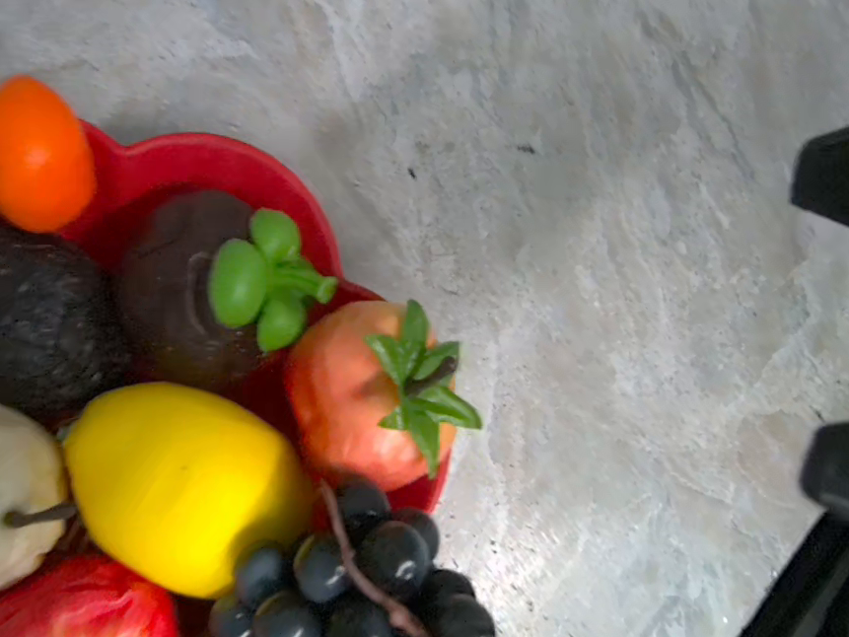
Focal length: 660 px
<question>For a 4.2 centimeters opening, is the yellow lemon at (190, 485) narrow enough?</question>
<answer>no</answer>
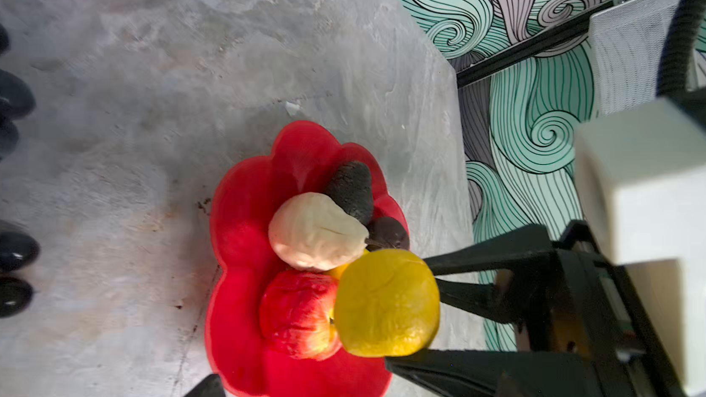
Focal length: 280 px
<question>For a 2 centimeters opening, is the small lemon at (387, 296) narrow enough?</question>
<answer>no</answer>
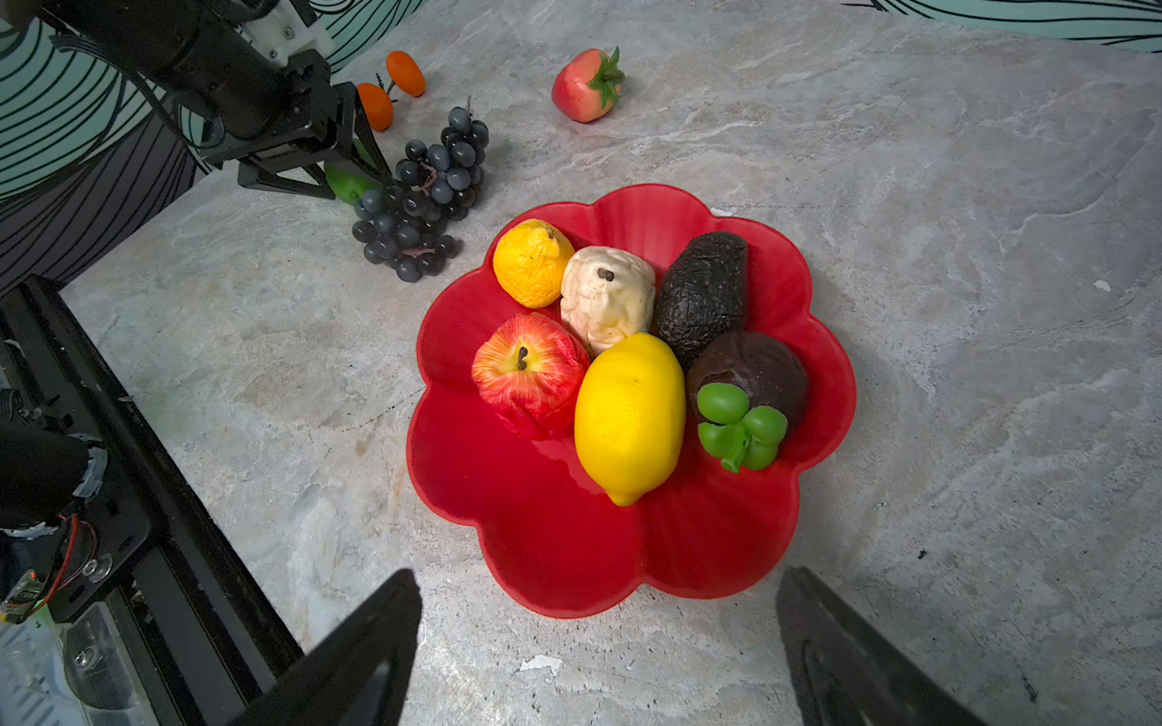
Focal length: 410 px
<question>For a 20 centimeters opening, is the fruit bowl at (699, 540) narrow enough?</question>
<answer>no</answer>
